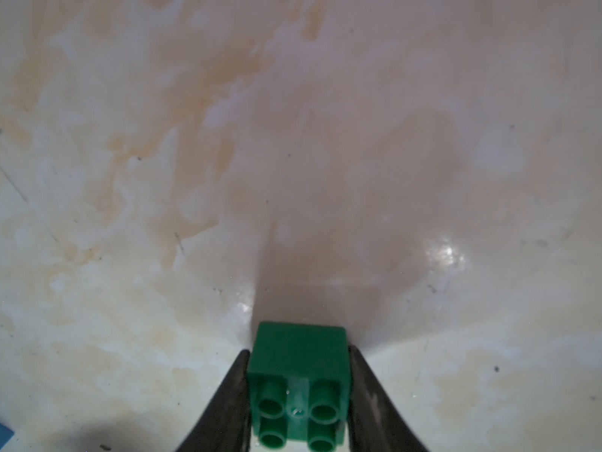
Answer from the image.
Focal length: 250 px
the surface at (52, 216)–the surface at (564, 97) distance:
0.16 meters
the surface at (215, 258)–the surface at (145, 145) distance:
0.04 meters
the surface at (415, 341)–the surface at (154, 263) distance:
0.10 meters
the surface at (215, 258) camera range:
0.09 meters
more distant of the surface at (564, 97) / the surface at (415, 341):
the surface at (415, 341)
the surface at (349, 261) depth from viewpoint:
0.08 meters
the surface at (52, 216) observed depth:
0.09 meters
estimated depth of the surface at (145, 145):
0.08 meters
